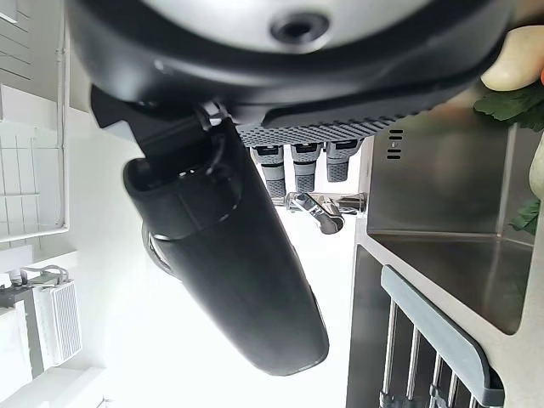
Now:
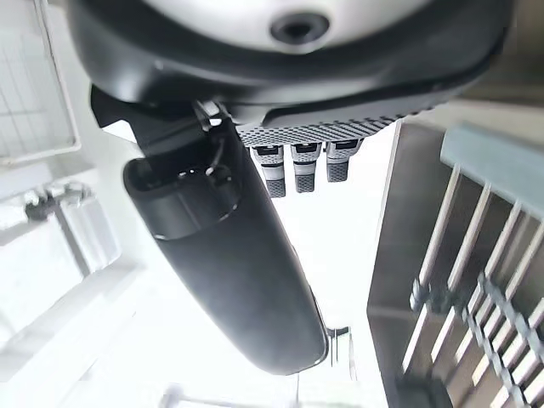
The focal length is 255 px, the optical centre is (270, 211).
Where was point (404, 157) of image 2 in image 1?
[366, 277]
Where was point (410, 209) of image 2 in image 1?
[376, 320]
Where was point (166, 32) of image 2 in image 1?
on the gripper
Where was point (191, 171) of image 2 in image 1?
on the gripper
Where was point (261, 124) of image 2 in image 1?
on the gripper
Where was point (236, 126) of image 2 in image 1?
on the gripper
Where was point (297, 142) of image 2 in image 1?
on the gripper
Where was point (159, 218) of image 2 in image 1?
on the gripper
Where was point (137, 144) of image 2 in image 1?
on the gripper
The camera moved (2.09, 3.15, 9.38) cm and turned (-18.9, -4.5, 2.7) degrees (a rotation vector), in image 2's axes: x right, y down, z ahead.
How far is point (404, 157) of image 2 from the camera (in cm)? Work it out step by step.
Match in image 1: (366, 277)
Lens distortion: small
Without the rotation = (366, 277) rotated by (18.9, 4.5, -2.7) degrees = (388, 187)
Disparity in y = 187 − 157 = 30 px
Pixels from centre = 187 − 211 = -24 px
Depth = (focal length × move down − pixels from centre × move ahead) ÷ disparity = (255 × 3.15 − (-24) × 9.38) ÷ 30 = (803.25 − (-225.12)) ÷ 30 = 1028.37 ÷ 30 = 34.3 cm
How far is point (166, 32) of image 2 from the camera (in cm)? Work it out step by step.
Match in image 1: it moves with the camera, so can't triangulate
Estimated depth ≈ 4.0 cm
